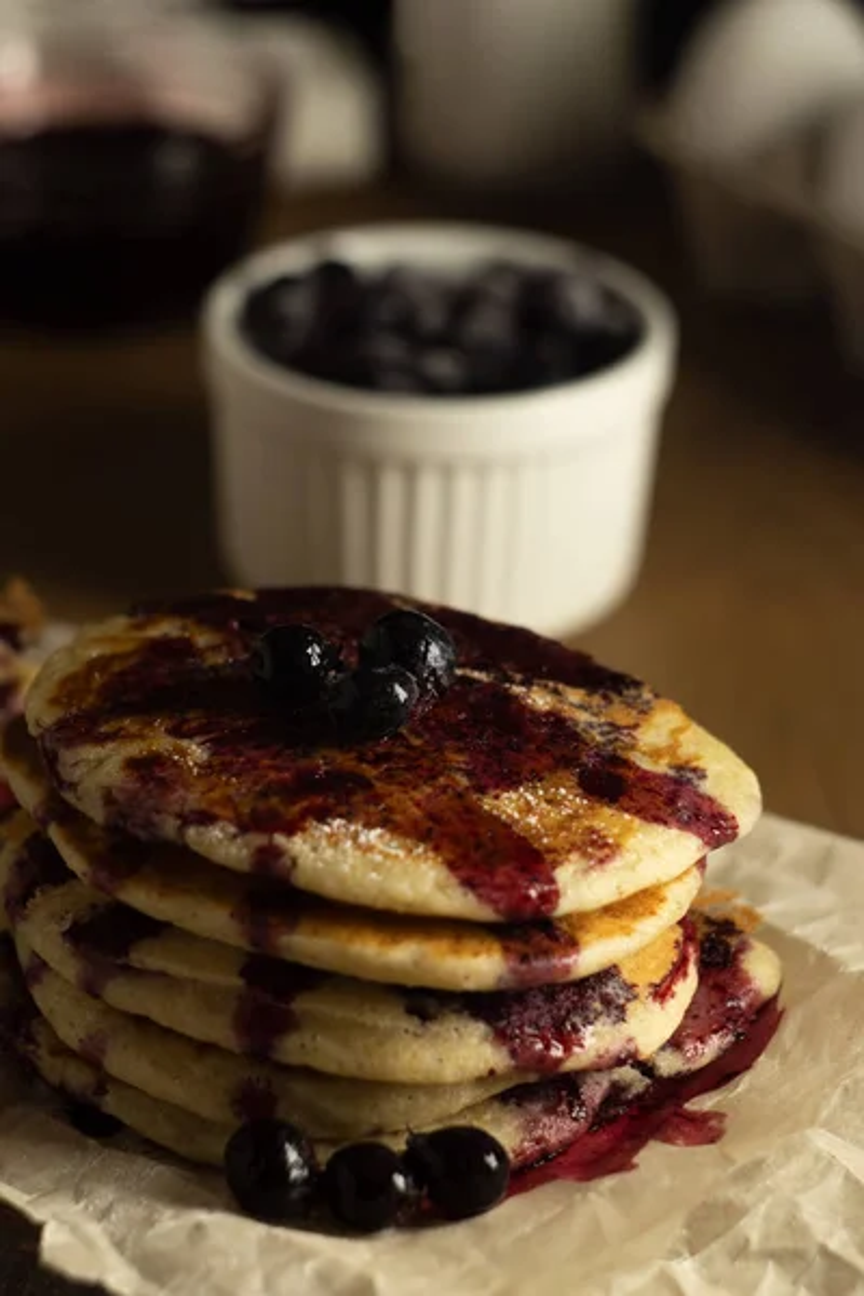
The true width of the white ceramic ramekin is 3.4 in.
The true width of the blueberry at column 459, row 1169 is 0.6 in.
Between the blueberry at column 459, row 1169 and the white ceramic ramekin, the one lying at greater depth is the white ceramic ramekin.
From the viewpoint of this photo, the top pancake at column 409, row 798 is 14.4 in away.
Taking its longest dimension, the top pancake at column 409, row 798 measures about 3.9 in.
